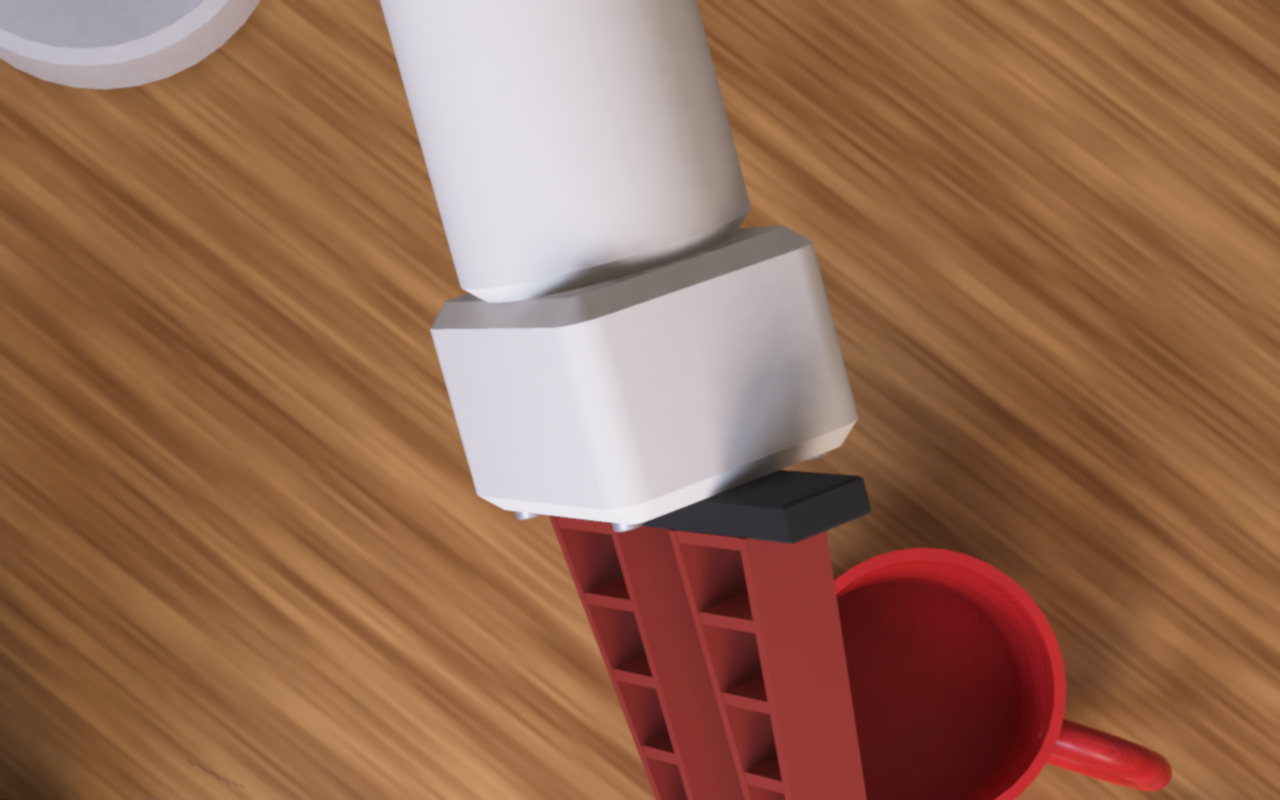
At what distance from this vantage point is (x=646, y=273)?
1.400 ft

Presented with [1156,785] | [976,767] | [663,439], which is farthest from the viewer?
[976,767]

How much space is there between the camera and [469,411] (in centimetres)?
45.8

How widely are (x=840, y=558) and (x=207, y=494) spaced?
18.5cm

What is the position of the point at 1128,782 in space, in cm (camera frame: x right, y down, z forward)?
(13.4, 10.5, 78.1)

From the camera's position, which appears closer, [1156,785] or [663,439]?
[663,439]

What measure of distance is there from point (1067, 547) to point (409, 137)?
22.7 centimetres

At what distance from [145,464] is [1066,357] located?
27.1 cm

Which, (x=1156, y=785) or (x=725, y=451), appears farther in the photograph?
(x=1156, y=785)

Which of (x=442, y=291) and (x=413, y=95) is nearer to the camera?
(x=413, y=95)

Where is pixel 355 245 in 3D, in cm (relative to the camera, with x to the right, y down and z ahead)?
(-8.4, -4.5, 83.8)

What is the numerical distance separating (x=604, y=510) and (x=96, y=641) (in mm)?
426

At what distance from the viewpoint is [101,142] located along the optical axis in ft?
2.76

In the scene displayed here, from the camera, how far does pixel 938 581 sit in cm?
80.1

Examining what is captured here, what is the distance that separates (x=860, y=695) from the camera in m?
0.82

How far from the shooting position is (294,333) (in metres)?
0.83

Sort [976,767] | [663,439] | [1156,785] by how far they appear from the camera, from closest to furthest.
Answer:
[663,439] < [1156,785] < [976,767]

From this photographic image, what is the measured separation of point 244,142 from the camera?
2.763 feet

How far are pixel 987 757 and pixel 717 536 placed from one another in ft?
1.31

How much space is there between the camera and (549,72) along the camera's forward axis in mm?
422

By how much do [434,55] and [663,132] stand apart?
36 mm

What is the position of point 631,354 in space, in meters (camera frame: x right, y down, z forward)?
(-0.001, -0.007, 0.422)

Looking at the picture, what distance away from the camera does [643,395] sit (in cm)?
42.3
